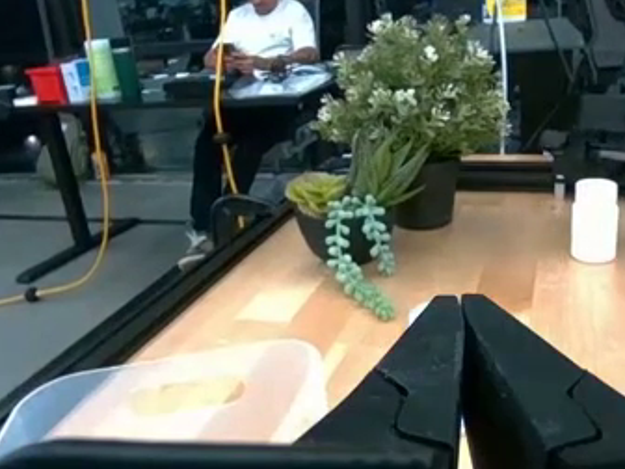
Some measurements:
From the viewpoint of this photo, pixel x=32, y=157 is 443.4 centimeters away.
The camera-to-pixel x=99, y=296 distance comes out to 259.5 centimeters.
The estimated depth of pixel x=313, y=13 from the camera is 302.6 centimeters.
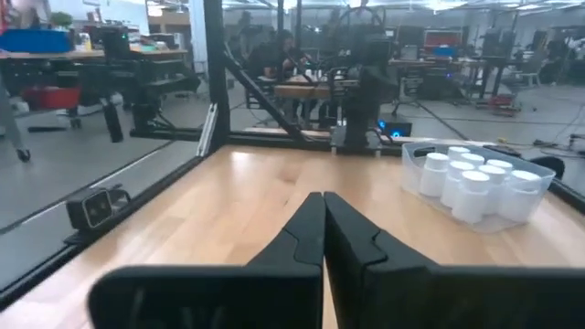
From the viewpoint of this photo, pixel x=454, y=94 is 475.2 centimeters away.
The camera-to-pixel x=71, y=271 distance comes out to 34.4 centimeters.
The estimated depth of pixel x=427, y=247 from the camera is 39.5 centimeters.
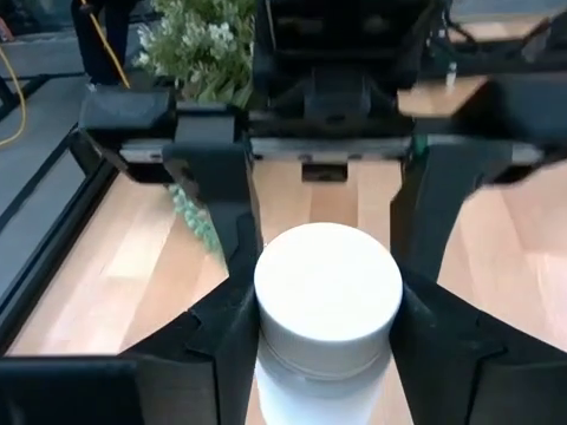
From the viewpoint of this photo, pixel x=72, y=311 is 33.9 centimeters away.
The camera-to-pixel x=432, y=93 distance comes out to 49.2 centimeters.
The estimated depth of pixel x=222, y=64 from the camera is 35.2 centimeters.
